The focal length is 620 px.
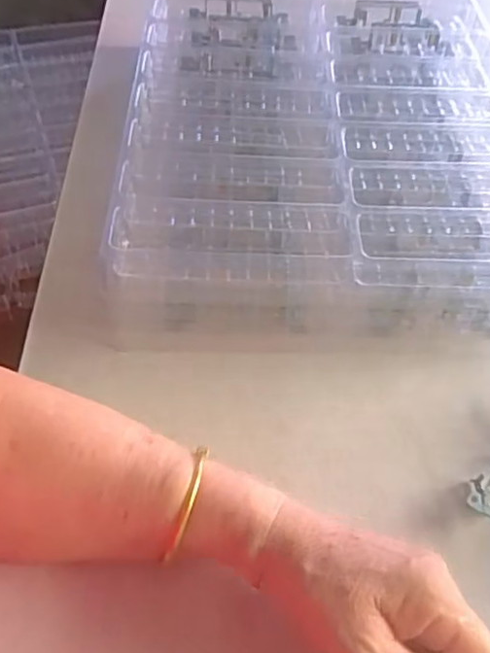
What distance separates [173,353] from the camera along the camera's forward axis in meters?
0.47

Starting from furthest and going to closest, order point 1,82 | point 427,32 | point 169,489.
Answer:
point 1,82 → point 427,32 → point 169,489

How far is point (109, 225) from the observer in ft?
1.36

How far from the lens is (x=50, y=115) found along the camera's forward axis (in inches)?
34.66

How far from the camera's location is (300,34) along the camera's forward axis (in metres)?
0.65

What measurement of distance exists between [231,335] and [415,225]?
0.541 ft

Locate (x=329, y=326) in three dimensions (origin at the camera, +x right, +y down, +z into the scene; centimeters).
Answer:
(6.7, -0.1, 47.5)

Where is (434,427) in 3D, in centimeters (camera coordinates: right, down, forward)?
(13.7, 7.2, 43.5)

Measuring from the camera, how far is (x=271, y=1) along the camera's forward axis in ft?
2.15

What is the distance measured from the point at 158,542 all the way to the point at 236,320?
7.50 inches

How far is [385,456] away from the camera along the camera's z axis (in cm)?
42.0

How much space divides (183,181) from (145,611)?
12.27 inches

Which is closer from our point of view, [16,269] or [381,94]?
[381,94]

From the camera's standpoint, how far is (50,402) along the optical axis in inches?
14.19

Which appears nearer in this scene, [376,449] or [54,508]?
[54,508]

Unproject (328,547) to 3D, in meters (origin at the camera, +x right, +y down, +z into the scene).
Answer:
(0.042, 0.108, 0.303)

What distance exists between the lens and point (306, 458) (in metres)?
0.42

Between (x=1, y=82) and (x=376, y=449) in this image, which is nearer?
(x=376, y=449)

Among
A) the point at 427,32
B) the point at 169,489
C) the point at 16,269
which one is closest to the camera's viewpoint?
the point at 169,489

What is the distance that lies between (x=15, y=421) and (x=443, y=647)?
0.25 metres

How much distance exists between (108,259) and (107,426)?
0.360 feet

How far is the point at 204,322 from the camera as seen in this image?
18.93 inches

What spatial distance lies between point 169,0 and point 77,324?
0.39 m
